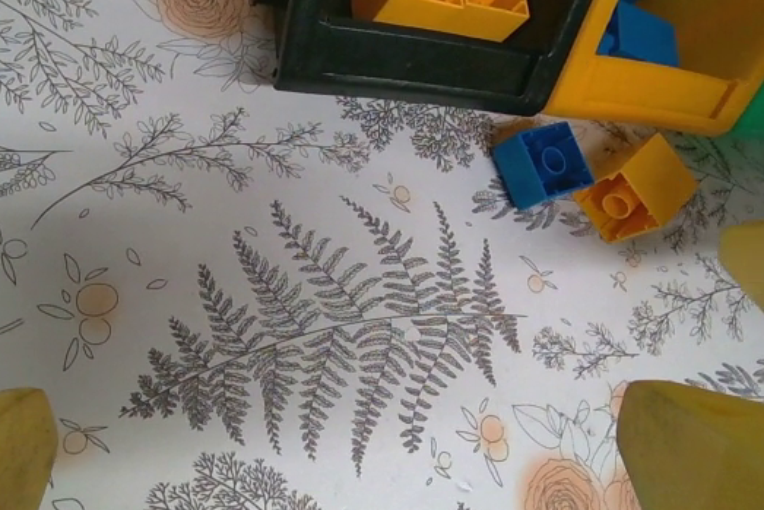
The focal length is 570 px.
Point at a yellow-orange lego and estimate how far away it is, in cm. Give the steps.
Location: (643, 186)
Edges: (593, 223), (680, 160)
Apparent size = √((680 - 593)² + (223 - 160)²) = 107 px
True size ≈ 4.8 cm
Depth = focal length × true size / apparent size = 570 × 4.8 / 107 = 25.6 cm
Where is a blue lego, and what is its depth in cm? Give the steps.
Location: (542, 165)
Edges: (501, 178), (580, 150)
Apparent size = √((580 - 501)² + (178 - 150)²) = 84 px
True size ≈ 3.7 cm
Depth = focal length × true size / apparent size = 570 × 3.7 / 84 = 25.1 cm
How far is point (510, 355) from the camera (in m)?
0.24
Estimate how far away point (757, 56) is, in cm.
27.0
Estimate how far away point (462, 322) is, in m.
0.23
